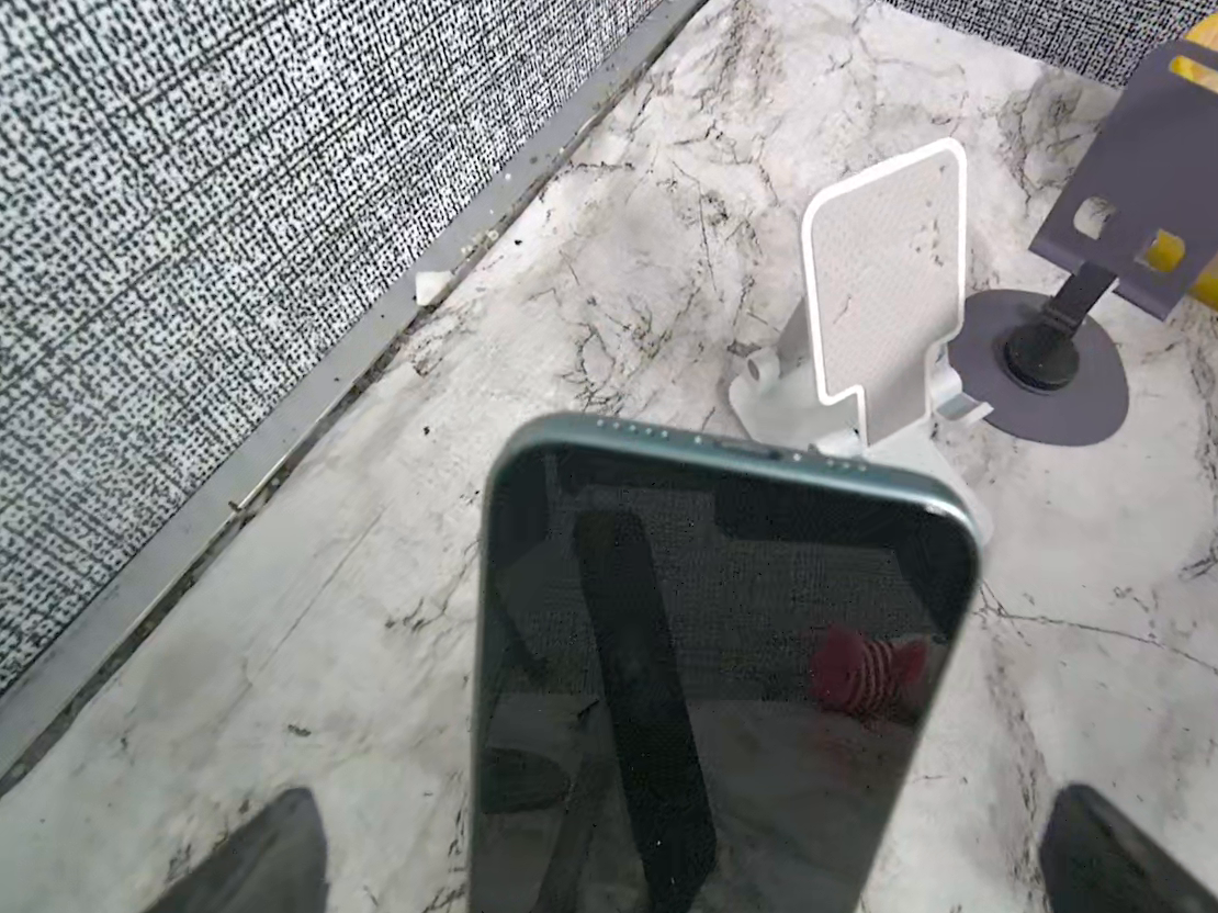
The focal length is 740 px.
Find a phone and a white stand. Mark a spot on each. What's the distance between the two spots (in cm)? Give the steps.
Phone: pixel (726, 596), depth ≈ 10.6 cm
White stand: pixel (850, 390), depth ≈ 25.3 cm
Gap in the image plane ≈ 6.1 cm
Depth gap = 25.3 - 10.6 = 14.7 cm
Straight-line distance = sqrt(gap in the image plane^2 + depth gap^2) = sqrt(6.1^2 + 14.7^2) = 15.9 cm
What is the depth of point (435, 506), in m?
0.291
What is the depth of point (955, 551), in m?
0.103
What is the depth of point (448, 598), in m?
0.273
